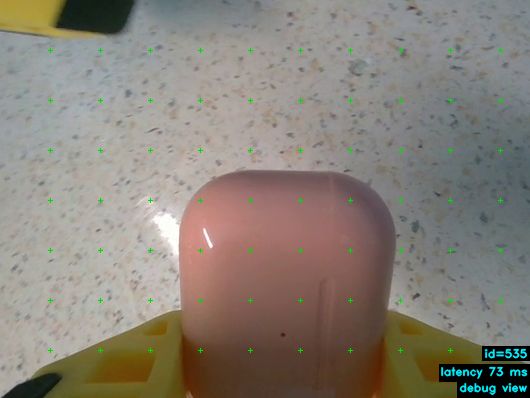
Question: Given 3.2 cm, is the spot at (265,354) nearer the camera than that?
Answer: no

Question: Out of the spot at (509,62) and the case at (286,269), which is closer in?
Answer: the case at (286,269)

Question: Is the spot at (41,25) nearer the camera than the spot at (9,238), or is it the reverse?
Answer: the spot at (41,25)

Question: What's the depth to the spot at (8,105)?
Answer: ~21.8 cm

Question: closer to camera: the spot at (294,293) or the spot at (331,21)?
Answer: the spot at (294,293)

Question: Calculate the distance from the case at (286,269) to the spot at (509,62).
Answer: ~13.5 cm

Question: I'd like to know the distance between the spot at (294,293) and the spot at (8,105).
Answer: ~22.8 cm

